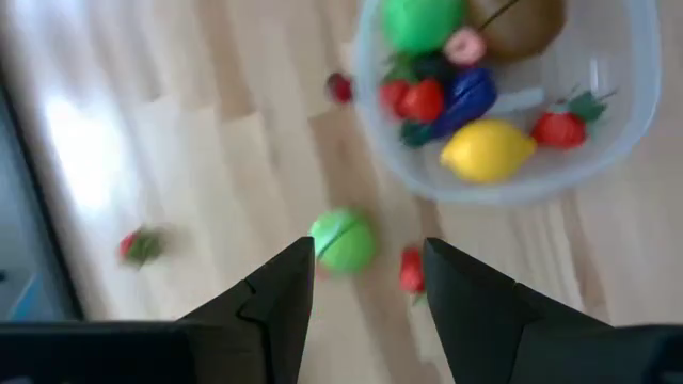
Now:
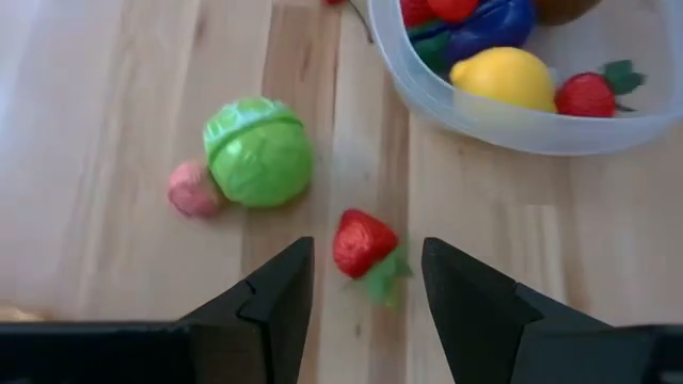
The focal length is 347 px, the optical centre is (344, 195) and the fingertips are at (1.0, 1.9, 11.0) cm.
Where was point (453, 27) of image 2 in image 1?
[430, 122]
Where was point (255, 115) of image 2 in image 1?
[334, 230]
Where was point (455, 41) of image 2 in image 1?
[435, 129]
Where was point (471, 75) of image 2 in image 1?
[452, 158]
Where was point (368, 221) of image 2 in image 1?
[417, 260]
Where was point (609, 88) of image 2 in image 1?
[577, 120]
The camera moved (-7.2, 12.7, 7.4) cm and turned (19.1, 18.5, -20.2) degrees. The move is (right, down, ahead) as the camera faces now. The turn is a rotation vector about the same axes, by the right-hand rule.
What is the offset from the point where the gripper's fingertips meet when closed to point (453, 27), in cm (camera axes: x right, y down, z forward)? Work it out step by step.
Same point in image 1: (430, 122)
Lens distortion: small
With the camera's turn undone = (430, 122) rotated by (-19.1, -18.5, 20.2) degrees = (316, 252)
Shift in y = 252 − 27 = 225 px
Pixels from centre = 252 − 195 = 57 px
Depth = (focal length × move down − pixels from centre × move ahead) ÷ shift = (347 × 12.7 − 57 × 7.4) ÷ 225 = (4406.9 − 421.8) ÷ 225 = 3985.1 ÷ 225 = 17.7 cm
Right of the camera = (x − centre x) × depth ÷ focal length = (453 − 344) × 17.7 ÷ 347 = 5.6 cm
Down from the camera = (y − centre y) × depth ÷ focal length = (27 − 195) × 17.7 ÷ 347 = -8.6 cm
From the fingertips = (right, down, depth) − fingertips = (5.6, -8.6, 17.7) − (1.0, 1.9, 11.0) = (4.6, -10.5, 6.7) cm
Between the fingers? no
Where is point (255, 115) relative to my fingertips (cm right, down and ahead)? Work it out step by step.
Same point in image 1: (334, 230)
Lens distortion: small
With the camera's turn undone = (334, 230) rotated by (-19.1, -18.5, 20.2) degrees = (174, 333)
Shift in y = 333 − 115 = 218 px
Pixels from centre = 333 − 195 = 138 px
Depth = (focal length × move down − pixels from centre × move ahead) ÷ shift = (347 × 12.7 − 138 × 7.4) ÷ 218 = (4406.9 − 1021.2) ÷ 218 = 3385.7 ÷ 218 = 15.5 cm
Right of the camera = (x − centre x) × depth ÷ focal length = (255 − 344) × 15.5 ÷ 347 = -4.0 cm
Down from the camera = (y − centre y) × depth ÷ focal length = (115 − 195) × 15.5 ÷ 347 = -3.6 cm
From the fingertips = (right, down, depth) − fingertips = (-4.0, -3.6, 15.5) − (1.0, 1.9, 11.0) = (-5.0, -5.5, 4.5) cm
Between the fingers? no
